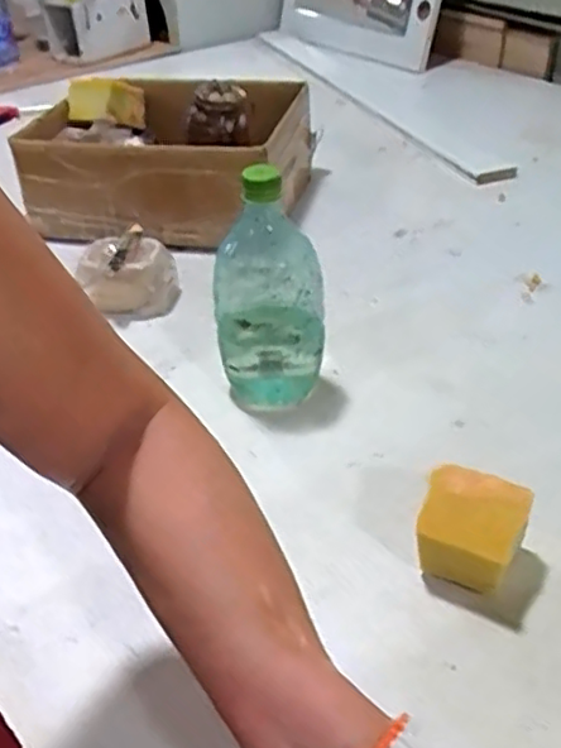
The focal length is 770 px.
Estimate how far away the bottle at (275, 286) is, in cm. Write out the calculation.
Opposite edges: (269, 164), (268, 411)
True size ≈ 20.1 cm
Size in pixels = √((269 − 268)² + (411 − 164)²) = 247 px
Distance from the camera = focal length × true size ÷ size in pixels = 770 × 20.1 ÷ 247 = 62.7 cm
